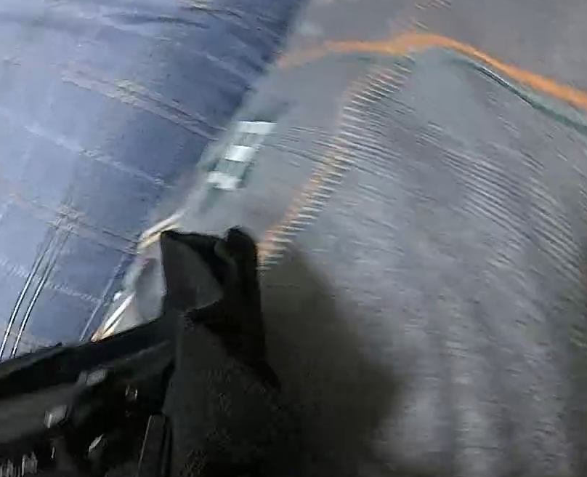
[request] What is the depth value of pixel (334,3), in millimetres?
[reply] 320 millimetres
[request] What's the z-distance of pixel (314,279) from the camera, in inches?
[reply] 7.1 inches
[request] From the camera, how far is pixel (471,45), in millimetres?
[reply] 162 millimetres
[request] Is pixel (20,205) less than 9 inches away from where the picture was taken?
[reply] no
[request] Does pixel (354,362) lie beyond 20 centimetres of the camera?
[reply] no
